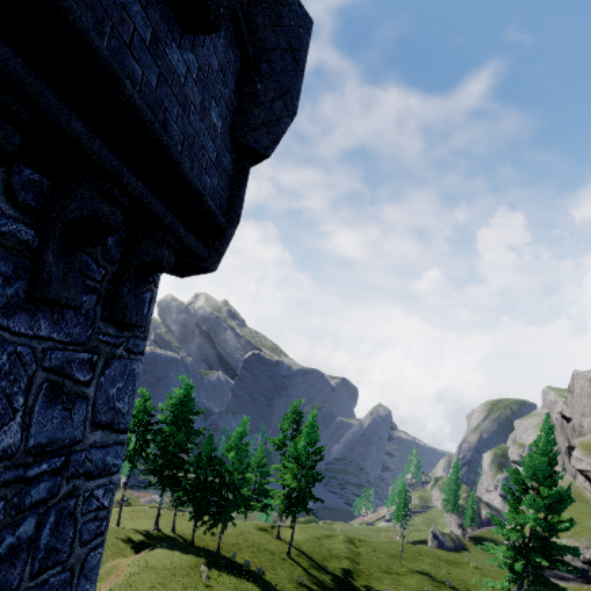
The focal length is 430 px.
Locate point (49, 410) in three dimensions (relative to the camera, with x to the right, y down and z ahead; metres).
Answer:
(-1.82, 0.86, 2.96)

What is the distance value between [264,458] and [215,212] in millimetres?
55330

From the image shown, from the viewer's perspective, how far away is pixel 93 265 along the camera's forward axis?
3.31 m

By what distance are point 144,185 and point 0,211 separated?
3.67 feet

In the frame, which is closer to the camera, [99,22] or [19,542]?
[99,22]

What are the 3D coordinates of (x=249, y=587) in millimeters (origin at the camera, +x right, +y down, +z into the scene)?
(-2947, 18316, 25252)

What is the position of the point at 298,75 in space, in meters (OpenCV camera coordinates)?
(-0.02, -2.46, 5.26)

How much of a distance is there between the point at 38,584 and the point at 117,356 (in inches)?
76.2

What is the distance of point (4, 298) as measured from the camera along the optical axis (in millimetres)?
2452

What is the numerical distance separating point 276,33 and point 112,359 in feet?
12.9

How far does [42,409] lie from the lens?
2.88 metres

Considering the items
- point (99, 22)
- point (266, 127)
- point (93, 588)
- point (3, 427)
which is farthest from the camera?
point (266, 127)

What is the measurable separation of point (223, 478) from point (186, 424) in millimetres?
5811

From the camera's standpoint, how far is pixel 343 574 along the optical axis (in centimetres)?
3637

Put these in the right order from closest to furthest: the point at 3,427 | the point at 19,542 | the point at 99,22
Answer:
1. the point at 99,22
2. the point at 3,427
3. the point at 19,542

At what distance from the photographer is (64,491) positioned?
3236mm

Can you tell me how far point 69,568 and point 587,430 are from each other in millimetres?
89053

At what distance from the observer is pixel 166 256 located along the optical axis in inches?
150

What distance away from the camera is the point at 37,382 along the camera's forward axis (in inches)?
110

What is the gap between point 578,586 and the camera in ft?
158

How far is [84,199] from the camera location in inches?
107

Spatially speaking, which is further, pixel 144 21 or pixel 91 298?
pixel 91 298

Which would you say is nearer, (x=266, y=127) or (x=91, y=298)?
(x=91, y=298)
